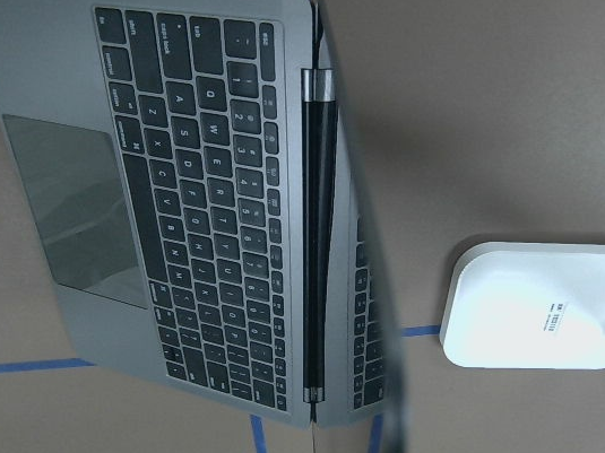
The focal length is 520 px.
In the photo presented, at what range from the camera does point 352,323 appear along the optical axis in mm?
307

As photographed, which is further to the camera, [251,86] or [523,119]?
[523,119]

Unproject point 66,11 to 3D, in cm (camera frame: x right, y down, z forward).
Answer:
(-11.2, -10.2, 24.9)

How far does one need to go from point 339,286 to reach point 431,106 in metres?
0.15

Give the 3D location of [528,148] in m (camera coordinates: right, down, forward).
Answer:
(0.163, -0.056, 0.376)

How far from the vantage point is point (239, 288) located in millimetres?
301

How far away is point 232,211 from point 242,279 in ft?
0.14

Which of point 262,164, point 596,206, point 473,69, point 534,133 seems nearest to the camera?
point 262,164

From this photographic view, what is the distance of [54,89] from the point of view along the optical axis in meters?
0.28

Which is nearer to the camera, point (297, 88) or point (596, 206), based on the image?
point (297, 88)

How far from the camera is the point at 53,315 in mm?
435

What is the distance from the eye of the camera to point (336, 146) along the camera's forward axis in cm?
25.0

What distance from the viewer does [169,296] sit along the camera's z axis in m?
0.33

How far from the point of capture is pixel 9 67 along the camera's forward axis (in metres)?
0.28

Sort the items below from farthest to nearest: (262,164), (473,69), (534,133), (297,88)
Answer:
(534,133), (473,69), (262,164), (297,88)

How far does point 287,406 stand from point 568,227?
256 mm

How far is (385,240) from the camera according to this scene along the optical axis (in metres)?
0.41

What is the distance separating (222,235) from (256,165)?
0.166 ft

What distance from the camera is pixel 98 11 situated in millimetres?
242

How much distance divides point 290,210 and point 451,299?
0.724 feet

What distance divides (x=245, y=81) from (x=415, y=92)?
0.16 metres

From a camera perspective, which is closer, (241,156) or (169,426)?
(241,156)

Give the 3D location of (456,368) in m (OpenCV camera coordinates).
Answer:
(0.140, 0.130, 0.477)
